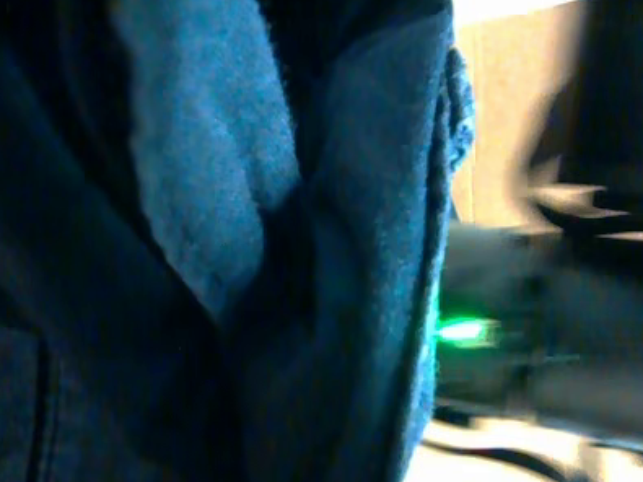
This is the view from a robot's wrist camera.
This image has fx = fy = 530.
Input: How far off is the spot at pixel (474,277) from whoever took this picture, in m?
Output: 0.141
Input: Based on this photo, what's the distance between the spot at pixel (358,201) and the spot at pixel (629,36), in m?
Output: 0.085
Input: Depth-wise, the spot at pixel (468,21) or the spot at pixel (629,36): which comes first?
Output: spot at pixel (629,36)
Input: How far would I have to move to get from the spot at pixel (468,21) to the spot at pixel (603,7) in a straight line, in m?
Output: 0.695
Input: Give the depth of the spot at pixel (581,59) relative to the camera. Give it in m.
Output: 0.130
Input: Give the 3D distance separating the spot at pixel (474,277) and the spot at pixel (557,140). Give it in m.
Output: 0.039
Input: Is the spot at pixel (358,201) in front of the spot at pixel (557,140), as seen from the camera?
Output: Yes.
